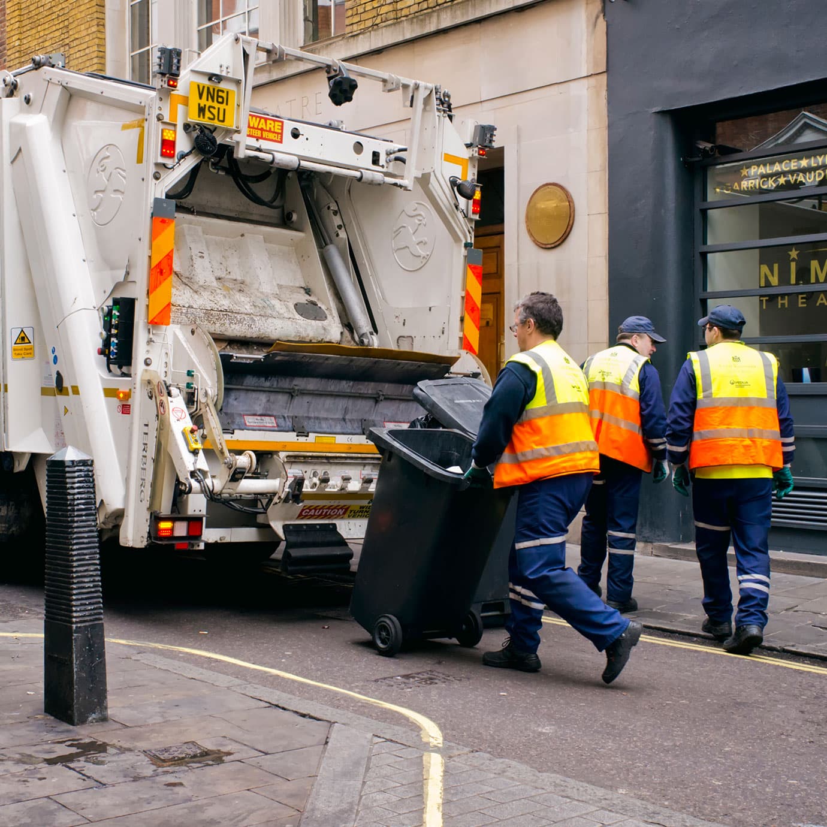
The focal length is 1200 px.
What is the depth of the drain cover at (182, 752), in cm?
400.8
